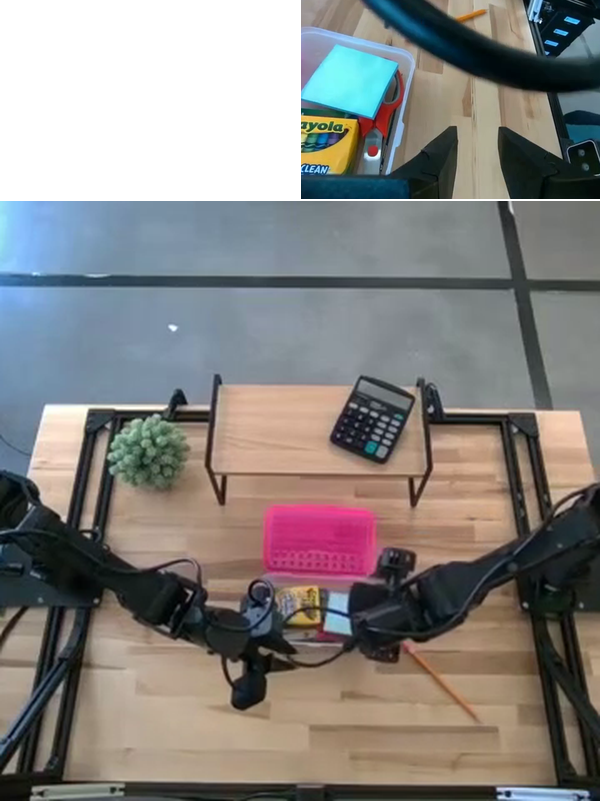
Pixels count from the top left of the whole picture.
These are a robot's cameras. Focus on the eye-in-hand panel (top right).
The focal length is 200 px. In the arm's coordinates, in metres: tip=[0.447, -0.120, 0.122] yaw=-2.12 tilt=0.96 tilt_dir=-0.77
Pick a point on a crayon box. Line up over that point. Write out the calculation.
Crayon box: at (308, 143)
Spot straight below the gripper: (437, 183)
Gap right in the image: about -0.118 m
Gap up in the image: about 0.017 m
Image right, in the arm's axes = (cos(yaw), sin(yaw)) = (cos(-2.12), sin(-2.12)) = (-0.522, -0.853)
Image up, in the arm's axes = (-sin(yaw), cos(yaw)) = (0.853, -0.522)
Move = gap right * image right + gap up * image up = -0.118 * (-0.522, -0.853) + 0.017 * (0.853, -0.522) = (0.076, 0.092) m
New position = tip + move = (0.447, -0.120) + (0.076, 0.092) = (0.523, -0.028) m
Length of the move = sqrt(0.076^2 + 0.092^2) = 0.119 m
Lined up before moving (within 0.02 m)? 0.119 >= 0.02, so no
